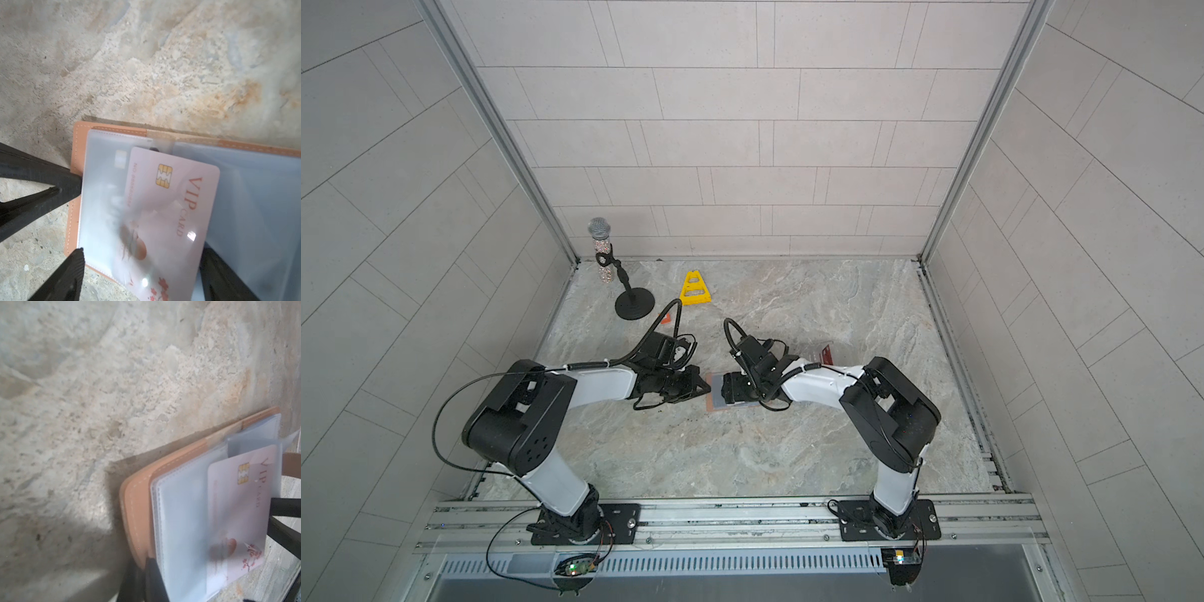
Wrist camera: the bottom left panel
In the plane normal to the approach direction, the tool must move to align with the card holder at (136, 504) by 0 cm left and 3 cm up.
